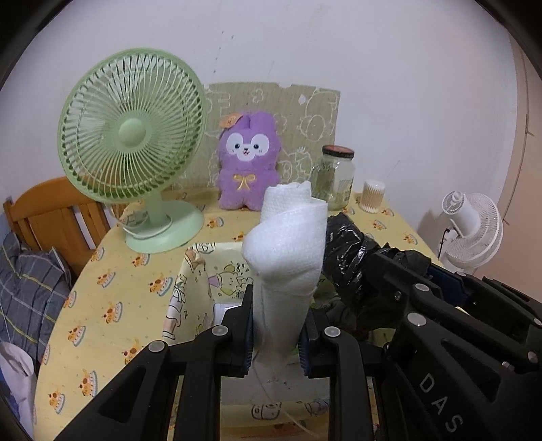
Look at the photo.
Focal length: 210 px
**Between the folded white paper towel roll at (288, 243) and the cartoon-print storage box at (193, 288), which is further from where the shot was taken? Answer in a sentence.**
The more distant is the cartoon-print storage box.

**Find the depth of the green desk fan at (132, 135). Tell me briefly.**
Around 7.0 inches.

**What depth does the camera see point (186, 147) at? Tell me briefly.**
Roughly 10.2 inches from the viewpoint.

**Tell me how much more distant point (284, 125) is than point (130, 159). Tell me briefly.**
Close to 9.9 inches.

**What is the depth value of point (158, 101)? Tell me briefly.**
7.4 inches or so.

